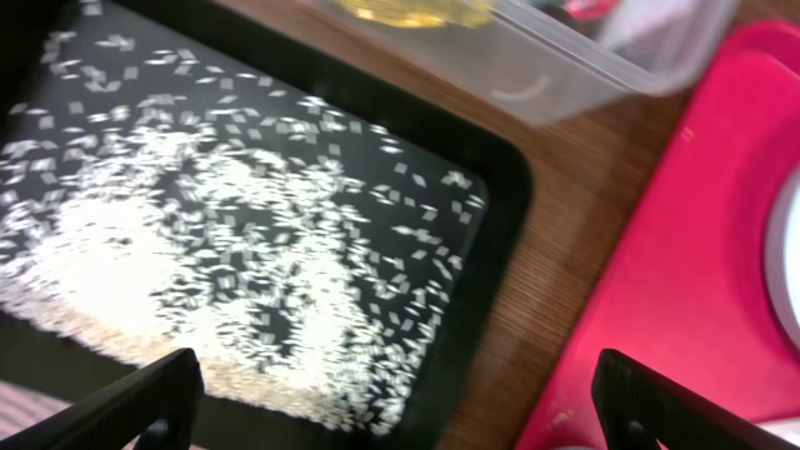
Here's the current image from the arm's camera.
the red tray at (679, 310) lateral side: Right.
side offset the black tray at (45, 363): Left 16.3 centimetres.
the black tray at (45, 363) depth value: 18.5 centimetres.
